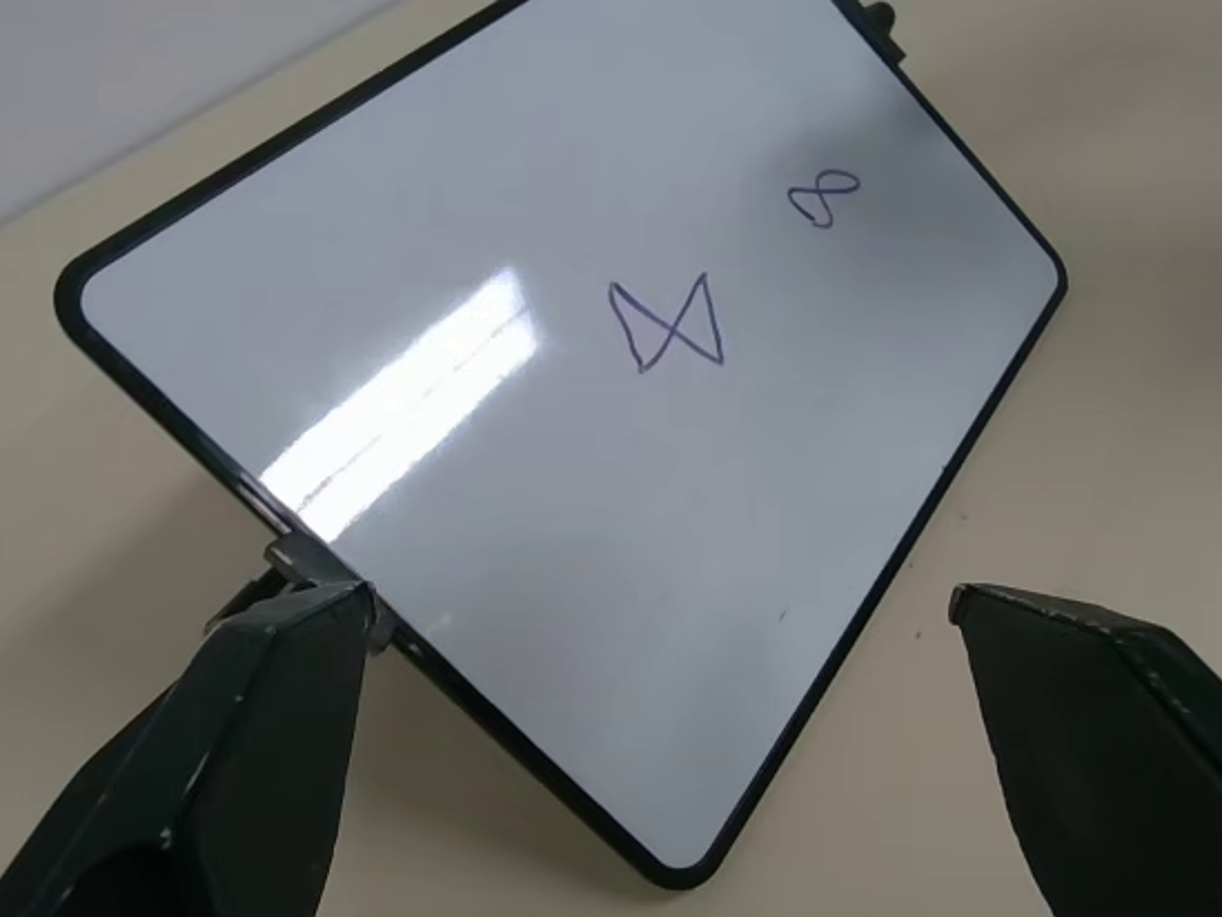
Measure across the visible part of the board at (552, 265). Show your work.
Actual size: about 19.3 cm
Edges: (360, 86), (888, 578)
Size in the image = sqrt((888 - 360)^2 + (578 - 86)^2) = 722 px
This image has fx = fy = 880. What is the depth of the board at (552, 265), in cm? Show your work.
Distance = focal length * actual size / size in the image = 880 * 19.3 / 722 = 23.5 cm
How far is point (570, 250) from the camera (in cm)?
22.9
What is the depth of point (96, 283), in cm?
17.1
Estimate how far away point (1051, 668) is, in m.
0.082
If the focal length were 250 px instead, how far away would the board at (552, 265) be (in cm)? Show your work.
Distance = focal length * actual size / size in the image = 250 * 19.3 / 722 = 6.7 cm
